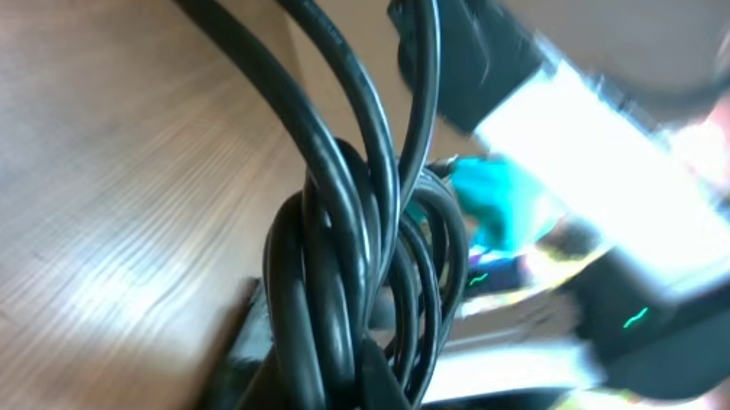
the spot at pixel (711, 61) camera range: 0.79 meters
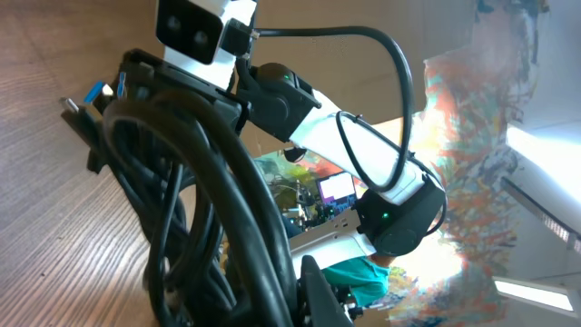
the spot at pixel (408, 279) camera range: 3.71 meters
